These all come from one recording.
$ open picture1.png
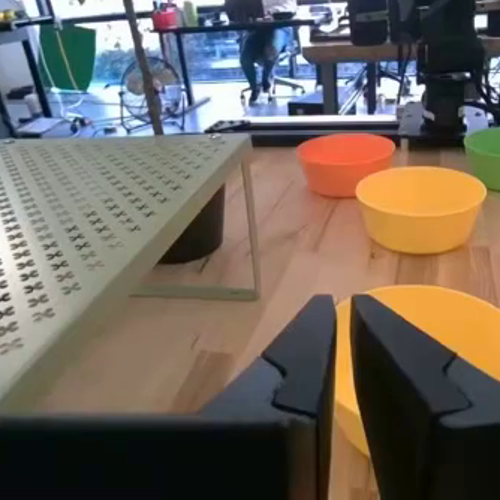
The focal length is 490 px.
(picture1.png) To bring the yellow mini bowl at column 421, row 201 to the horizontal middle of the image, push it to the left.
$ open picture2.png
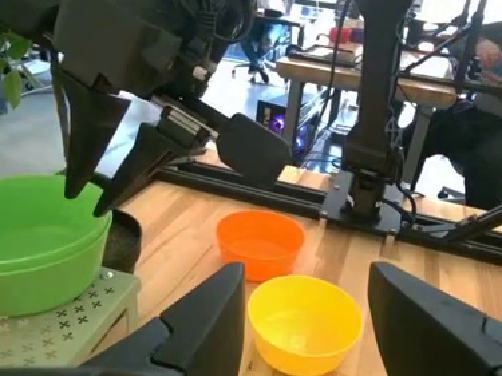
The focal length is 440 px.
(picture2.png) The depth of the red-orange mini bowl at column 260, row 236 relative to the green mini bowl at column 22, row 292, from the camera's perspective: farther.
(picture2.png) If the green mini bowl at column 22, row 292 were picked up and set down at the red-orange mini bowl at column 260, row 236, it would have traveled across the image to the right.
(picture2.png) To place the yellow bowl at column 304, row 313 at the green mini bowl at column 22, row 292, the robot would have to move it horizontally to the left in the image.
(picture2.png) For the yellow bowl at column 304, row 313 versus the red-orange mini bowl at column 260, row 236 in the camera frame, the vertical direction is down.
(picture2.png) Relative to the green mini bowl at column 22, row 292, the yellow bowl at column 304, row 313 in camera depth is farther.
